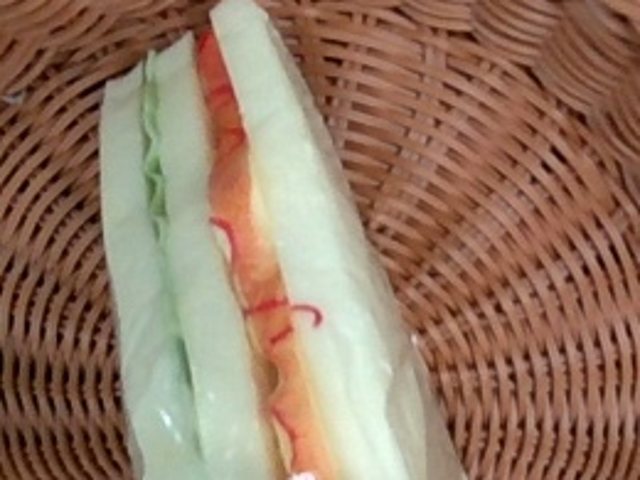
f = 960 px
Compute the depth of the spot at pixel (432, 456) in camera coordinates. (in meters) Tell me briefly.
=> It's about 0.194m away.
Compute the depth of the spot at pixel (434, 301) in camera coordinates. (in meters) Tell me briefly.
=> It's about 0.256m away.
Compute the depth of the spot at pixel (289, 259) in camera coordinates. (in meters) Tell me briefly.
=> It's about 0.183m away.
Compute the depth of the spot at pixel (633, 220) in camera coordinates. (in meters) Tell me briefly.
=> It's about 0.250m away.
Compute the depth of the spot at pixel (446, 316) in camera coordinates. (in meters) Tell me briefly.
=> It's about 0.256m away.
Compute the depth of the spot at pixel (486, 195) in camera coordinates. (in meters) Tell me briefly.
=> It's about 0.250m away.
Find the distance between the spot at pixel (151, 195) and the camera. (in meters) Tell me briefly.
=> 0.207m.
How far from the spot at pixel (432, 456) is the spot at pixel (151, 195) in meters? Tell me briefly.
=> Just about 0.081m.
